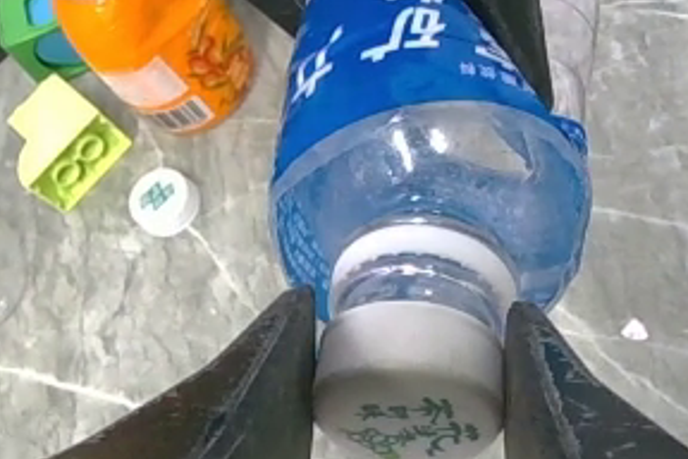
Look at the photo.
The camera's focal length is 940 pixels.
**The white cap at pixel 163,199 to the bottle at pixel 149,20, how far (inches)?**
3.3 inches

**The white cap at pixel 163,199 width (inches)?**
1.2 inches

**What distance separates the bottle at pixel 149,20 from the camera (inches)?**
15.3 inches

